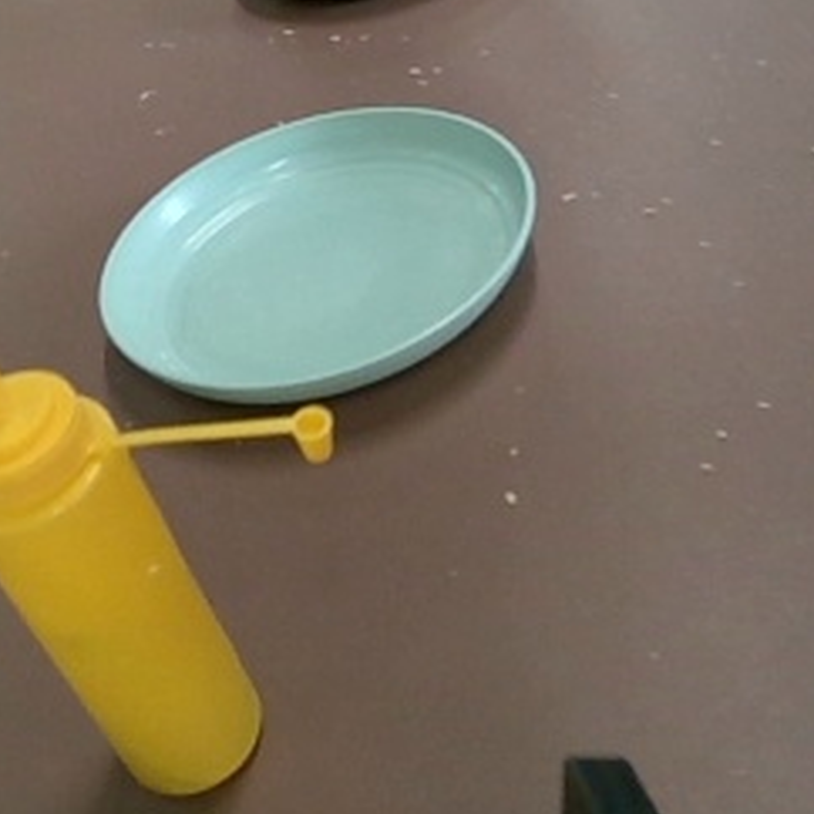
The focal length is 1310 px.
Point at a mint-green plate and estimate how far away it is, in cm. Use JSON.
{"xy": [341, 243], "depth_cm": 59.6}
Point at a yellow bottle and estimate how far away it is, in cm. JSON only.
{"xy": [48, 496], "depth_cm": 32.6}
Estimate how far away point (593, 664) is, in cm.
40.1
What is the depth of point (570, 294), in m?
0.536
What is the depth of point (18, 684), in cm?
46.1
